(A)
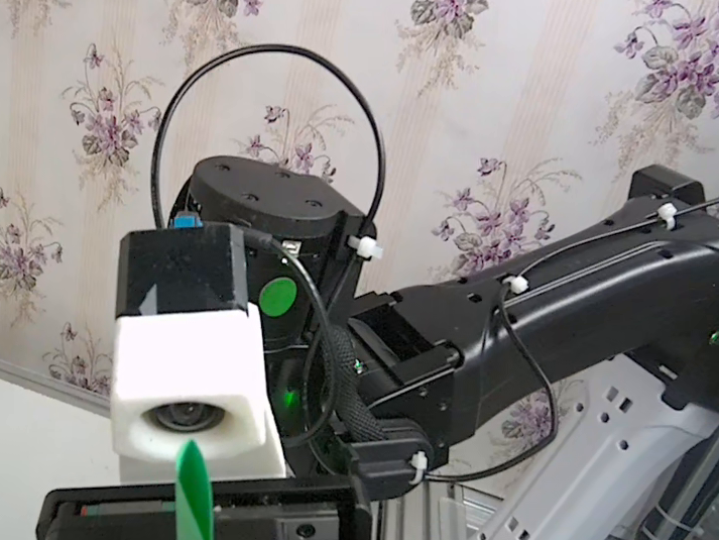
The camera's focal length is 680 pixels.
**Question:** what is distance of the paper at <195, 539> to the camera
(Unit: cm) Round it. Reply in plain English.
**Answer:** It's 11 centimetres away.

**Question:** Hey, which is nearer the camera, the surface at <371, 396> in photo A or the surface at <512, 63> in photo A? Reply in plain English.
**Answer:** The surface at <371, 396> in photo A is closest.

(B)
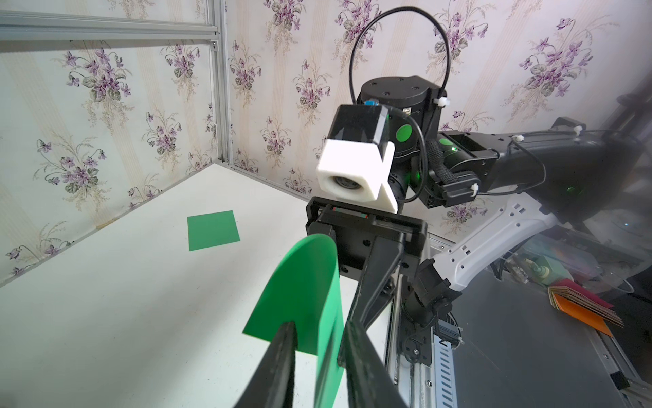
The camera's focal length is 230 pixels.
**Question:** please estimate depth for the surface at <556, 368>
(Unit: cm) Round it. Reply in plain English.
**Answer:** 51 centimetres from the camera.

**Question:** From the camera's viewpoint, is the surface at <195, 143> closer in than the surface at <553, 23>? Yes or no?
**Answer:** no

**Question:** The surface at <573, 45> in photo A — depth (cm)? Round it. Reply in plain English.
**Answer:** It's about 70 centimetres away.

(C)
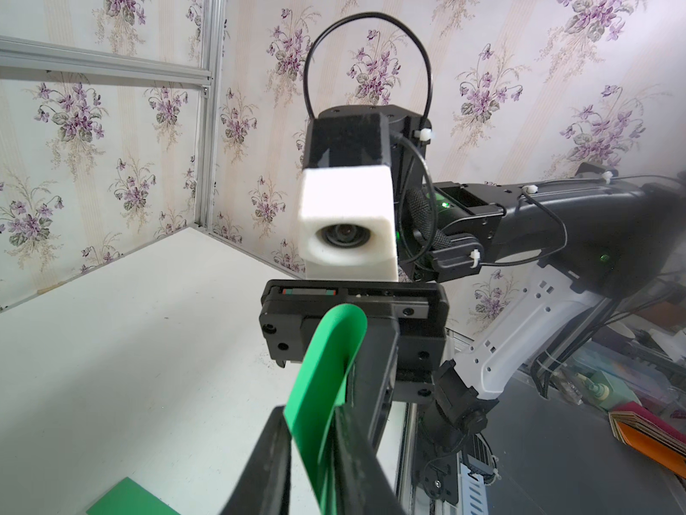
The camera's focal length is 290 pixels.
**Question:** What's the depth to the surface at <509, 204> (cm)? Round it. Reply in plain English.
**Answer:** I'd say 28 centimetres.

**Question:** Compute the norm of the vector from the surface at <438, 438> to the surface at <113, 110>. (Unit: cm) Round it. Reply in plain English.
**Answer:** My estimate is 85 centimetres.

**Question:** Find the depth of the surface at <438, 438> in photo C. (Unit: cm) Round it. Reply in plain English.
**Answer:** The depth is 50 centimetres.

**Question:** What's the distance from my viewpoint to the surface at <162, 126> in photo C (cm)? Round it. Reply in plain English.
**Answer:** Looks like 67 centimetres.

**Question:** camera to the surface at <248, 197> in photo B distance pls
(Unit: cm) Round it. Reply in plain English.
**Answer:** 74 centimetres from the camera.

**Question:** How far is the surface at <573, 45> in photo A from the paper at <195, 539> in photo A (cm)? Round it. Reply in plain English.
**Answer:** Best guess: 68 centimetres.

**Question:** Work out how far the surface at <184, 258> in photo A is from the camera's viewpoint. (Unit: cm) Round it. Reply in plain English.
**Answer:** Close to 15 centimetres.

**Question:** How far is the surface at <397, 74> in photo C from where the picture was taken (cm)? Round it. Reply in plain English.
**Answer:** 65 centimetres, roughly.

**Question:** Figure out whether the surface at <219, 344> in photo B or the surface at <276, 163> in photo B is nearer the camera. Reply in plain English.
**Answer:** The surface at <219, 344> in photo B, it seems.

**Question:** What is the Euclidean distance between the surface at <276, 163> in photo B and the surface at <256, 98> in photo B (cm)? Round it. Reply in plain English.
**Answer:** 22 centimetres or so.

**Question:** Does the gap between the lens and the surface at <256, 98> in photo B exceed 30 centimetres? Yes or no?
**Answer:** yes

